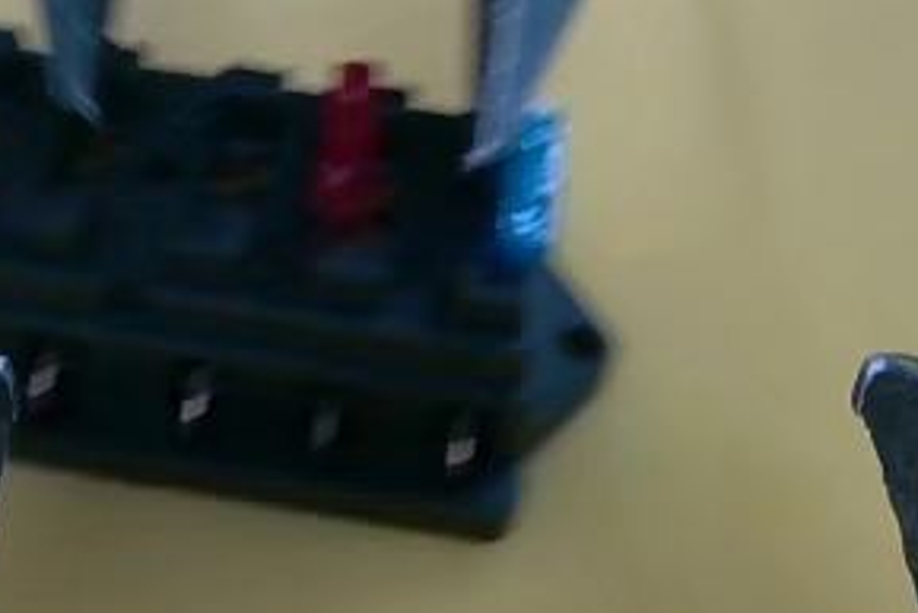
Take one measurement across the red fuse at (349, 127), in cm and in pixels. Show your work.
Physical size ≈ 2.1 cm
Endpoints: (349, 61), (349, 236)
Size in the image = 236 - 61 = 175 px
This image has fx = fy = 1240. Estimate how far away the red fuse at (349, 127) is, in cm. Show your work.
Depth = focal length * physical size / size in the image = 1240 * 2.1 / 175 = 14.9 cm
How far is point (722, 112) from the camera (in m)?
0.177
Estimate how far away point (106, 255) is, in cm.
14.0
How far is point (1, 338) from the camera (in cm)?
14.4
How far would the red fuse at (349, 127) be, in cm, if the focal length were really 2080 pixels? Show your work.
Depth = focal length * physical size / size in the image = 2080 * 2.1 / 175 = 25.0 cm
